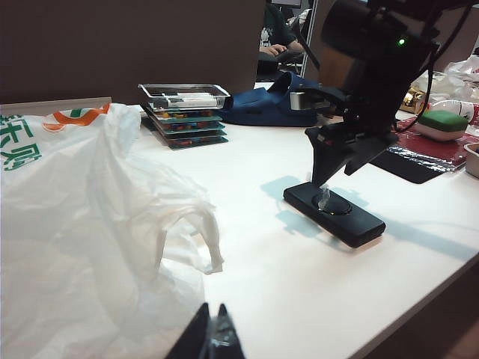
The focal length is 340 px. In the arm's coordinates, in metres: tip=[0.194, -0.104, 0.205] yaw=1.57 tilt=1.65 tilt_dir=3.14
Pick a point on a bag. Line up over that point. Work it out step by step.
Bag: at (90, 247)
Where the gripper would land: below the picture
Offset right in the picture ~ -0.105 m
Offset up in the picture ~ 0.141 m
Picture right, in the arm's axes = (cos(yaw), sin(yaw)) = (cos(1.57), sin(1.57)) = (0.001, 1.000)
Picture up, in the arm's axes = (-sin(yaw), cos(yaw)) = (-1.000, 0.001)
Move = offset right * picture right + offset up * picture up = -0.105 * (0.001, 1.000) + 0.141 * (-1.000, 0.001) = (-0.141, -0.105) m
New position = tip + move = (0.194, -0.104) + (-0.141, -0.105) = (0.053, -0.209) m
Length of the move = sqrt((-0.141)**2 + (-0.105)**2) = 0.176 m
Lined up before the move (within 0.02 m)? 0.176 >= 0.02, so no
